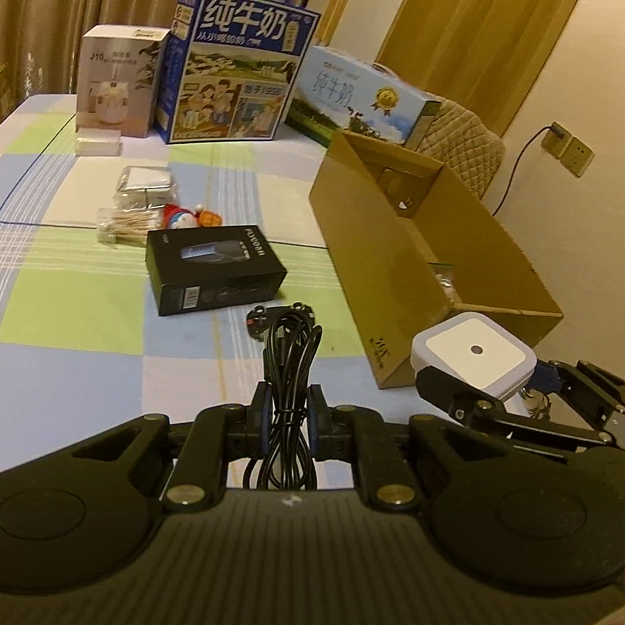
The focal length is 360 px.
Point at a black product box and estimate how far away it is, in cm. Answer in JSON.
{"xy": [215, 269], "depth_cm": 32.5}
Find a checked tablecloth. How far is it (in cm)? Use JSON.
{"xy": [61, 298], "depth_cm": 29.5}
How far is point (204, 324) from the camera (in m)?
0.334
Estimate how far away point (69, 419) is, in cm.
22.9
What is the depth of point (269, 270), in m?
0.350
